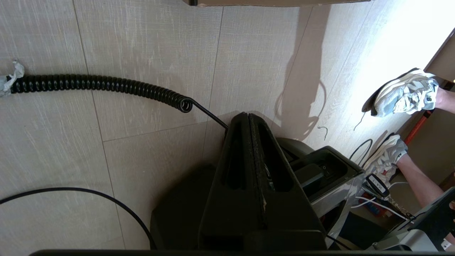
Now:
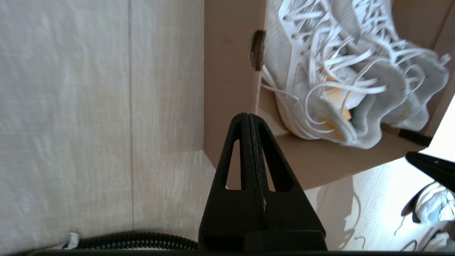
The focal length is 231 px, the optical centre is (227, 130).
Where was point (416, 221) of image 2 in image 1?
[373, 114]
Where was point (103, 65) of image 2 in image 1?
out of view
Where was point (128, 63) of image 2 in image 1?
out of view
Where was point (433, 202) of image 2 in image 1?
[390, 95]
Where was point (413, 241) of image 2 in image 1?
[370, 140]
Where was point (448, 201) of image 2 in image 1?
[404, 94]
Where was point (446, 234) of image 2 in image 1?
[398, 136]
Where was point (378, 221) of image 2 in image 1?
[341, 113]
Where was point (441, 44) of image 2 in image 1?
out of view
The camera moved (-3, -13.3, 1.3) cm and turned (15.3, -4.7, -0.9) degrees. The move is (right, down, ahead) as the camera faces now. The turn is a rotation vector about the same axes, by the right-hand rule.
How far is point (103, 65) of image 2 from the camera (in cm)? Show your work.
In image 1: out of view, so can't triangulate
Depth by eye: about 22.7 cm
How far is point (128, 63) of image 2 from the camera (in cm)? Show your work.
In image 1: out of view, so can't triangulate
Depth by eye: about 23.6 cm
